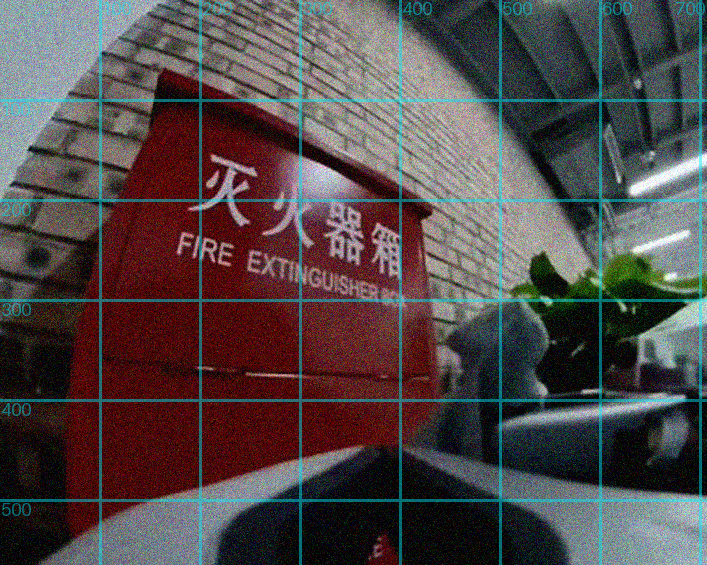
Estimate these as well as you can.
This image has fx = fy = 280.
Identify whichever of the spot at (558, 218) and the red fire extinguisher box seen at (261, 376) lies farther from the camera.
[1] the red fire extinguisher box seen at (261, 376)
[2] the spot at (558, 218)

[2] the spot at (558, 218)

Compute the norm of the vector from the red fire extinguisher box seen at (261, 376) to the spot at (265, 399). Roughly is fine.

16 millimetres

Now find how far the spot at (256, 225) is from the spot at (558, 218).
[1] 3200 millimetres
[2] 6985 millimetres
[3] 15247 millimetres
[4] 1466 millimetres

[1] 3200 millimetres

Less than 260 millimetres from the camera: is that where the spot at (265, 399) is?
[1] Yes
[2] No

[1] Yes

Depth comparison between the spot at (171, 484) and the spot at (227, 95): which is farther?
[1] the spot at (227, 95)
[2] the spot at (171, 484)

[1] the spot at (227, 95)

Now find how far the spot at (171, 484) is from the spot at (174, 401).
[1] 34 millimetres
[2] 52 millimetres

[2] 52 millimetres

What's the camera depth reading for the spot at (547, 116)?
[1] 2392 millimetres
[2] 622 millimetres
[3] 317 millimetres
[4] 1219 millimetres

[1] 2392 millimetres

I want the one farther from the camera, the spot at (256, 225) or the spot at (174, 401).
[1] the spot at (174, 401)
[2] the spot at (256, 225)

[2] the spot at (256, 225)

